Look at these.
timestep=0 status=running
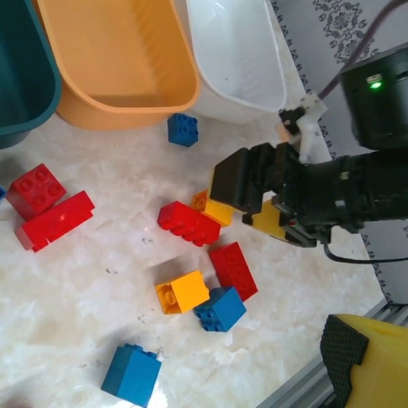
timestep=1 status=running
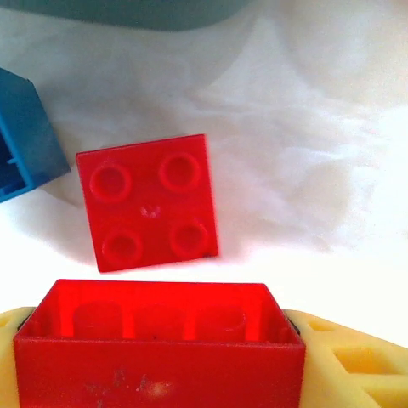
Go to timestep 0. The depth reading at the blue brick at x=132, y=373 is 27.7 cm.
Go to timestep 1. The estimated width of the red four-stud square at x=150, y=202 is 3.1 cm.
